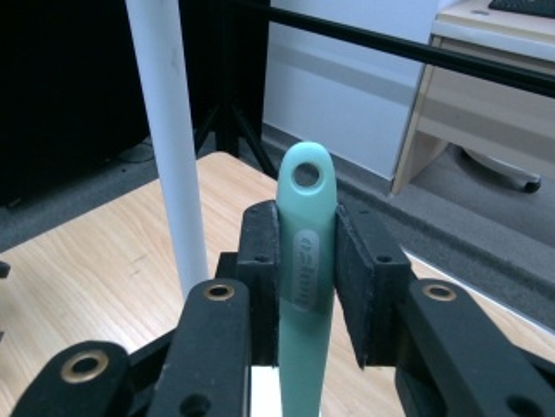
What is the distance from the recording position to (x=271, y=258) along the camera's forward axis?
78 mm

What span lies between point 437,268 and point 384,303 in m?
1.427

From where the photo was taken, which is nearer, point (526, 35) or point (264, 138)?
point (526, 35)

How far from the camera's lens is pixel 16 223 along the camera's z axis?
1.429 m

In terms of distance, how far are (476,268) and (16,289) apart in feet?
4.580

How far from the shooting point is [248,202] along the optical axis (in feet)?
2.120

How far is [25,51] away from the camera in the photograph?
117.4 cm

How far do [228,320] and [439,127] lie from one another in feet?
5.045

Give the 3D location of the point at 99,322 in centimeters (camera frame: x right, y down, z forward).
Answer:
(-21.7, 13.9, 45.6)

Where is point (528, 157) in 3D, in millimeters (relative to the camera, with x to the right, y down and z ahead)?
(850, -174, 1279)

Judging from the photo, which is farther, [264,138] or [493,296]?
[264,138]

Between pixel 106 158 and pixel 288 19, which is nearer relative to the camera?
pixel 288 19

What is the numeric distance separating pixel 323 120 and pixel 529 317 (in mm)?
1095

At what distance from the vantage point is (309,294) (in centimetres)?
11.4

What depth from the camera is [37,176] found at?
140.2 centimetres

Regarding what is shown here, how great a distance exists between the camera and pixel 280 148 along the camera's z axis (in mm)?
1944

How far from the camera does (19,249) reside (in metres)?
0.541

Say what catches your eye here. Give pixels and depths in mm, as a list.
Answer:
- pole (167, 131): 159 mm
- handle (307, 261): 109 mm
